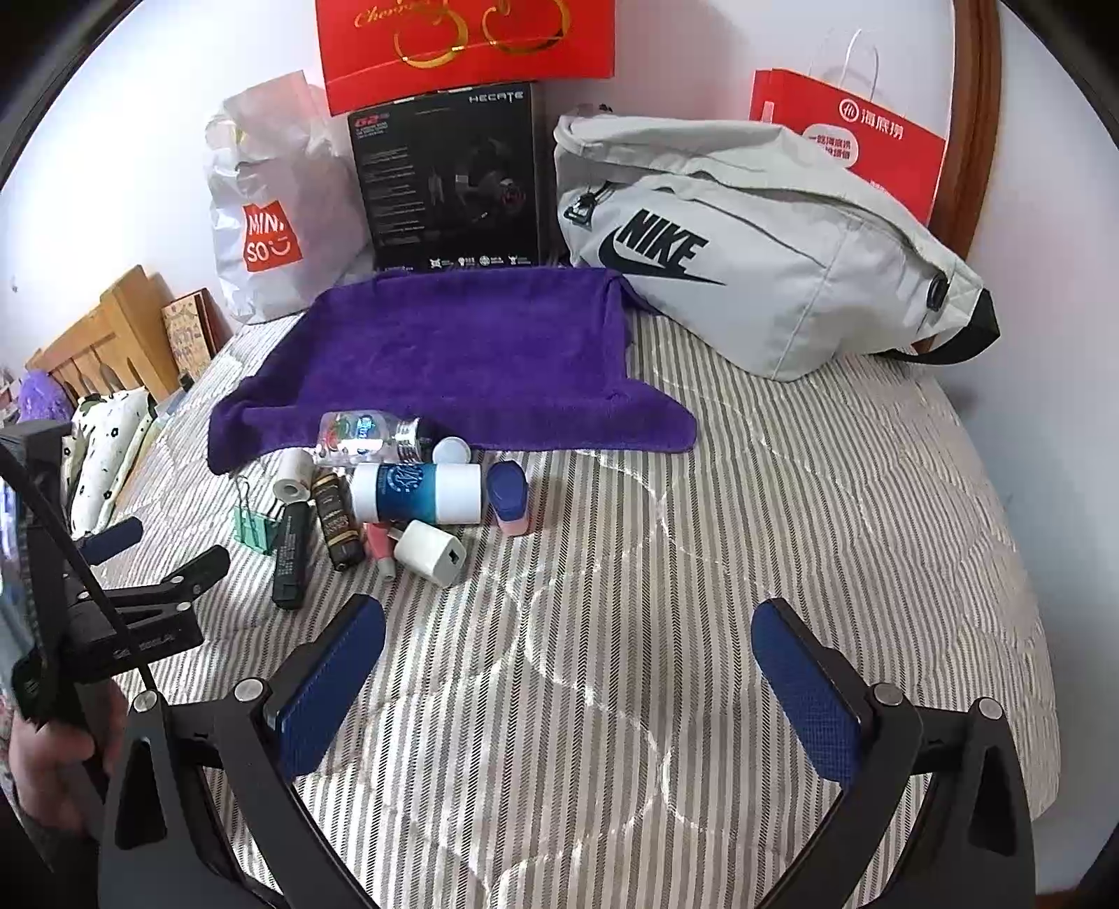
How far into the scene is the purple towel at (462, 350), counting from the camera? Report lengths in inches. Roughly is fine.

14 inches.

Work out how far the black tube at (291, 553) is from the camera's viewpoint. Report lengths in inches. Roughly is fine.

The depth is 9 inches.

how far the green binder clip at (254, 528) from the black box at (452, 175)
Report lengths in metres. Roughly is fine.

I'd say 0.39 metres.

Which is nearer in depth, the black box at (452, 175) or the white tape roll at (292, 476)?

That's the white tape roll.

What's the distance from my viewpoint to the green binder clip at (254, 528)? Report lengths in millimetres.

Maybe 242 millimetres.

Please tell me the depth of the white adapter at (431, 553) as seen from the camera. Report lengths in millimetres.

It's 216 millimetres away.

